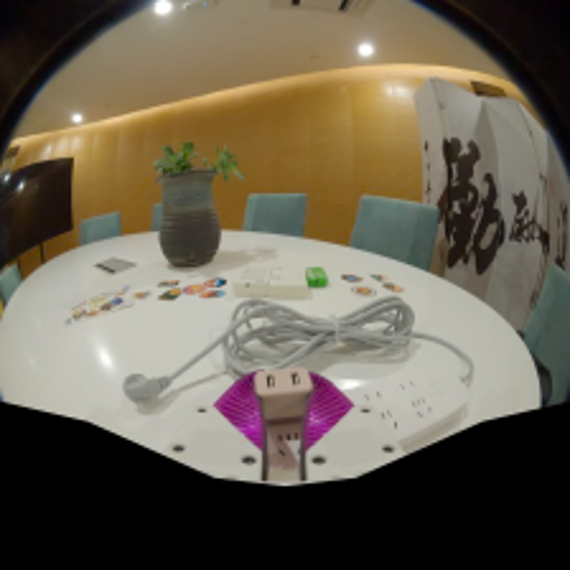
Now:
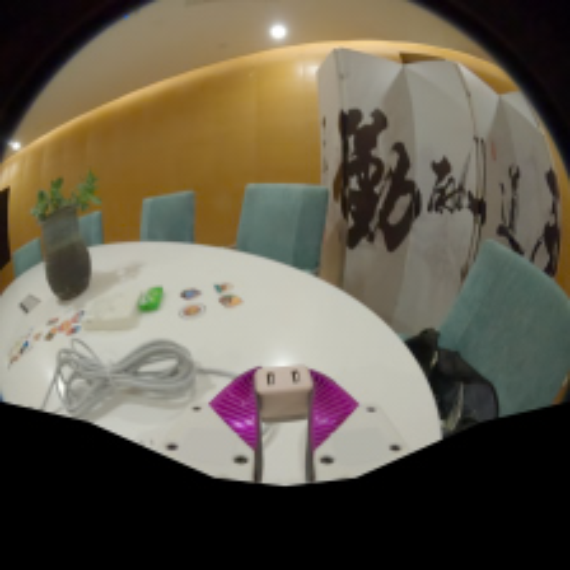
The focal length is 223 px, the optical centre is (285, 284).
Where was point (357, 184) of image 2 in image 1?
[459, 208]
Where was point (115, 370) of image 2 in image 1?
[343, 323]
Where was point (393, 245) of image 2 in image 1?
[481, 269]
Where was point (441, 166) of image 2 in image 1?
[519, 199]
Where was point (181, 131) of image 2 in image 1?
[277, 136]
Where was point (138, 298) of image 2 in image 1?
[305, 273]
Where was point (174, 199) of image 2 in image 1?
[285, 199]
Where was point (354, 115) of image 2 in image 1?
[455, 144]
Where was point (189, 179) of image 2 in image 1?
[285, 184]
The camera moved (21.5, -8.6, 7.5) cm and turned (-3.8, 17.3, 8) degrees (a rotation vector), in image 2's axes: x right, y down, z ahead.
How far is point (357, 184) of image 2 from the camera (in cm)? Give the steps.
In image 1: (459, 208)
Lens distortion: too large to triangulate
Depth by eye ≈ 97.4 cm
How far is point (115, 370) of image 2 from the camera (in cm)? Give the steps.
In image 1: (343, 323)
Lens distortion: too large to triangulate
Depth by eye ≈ 20.8 cm
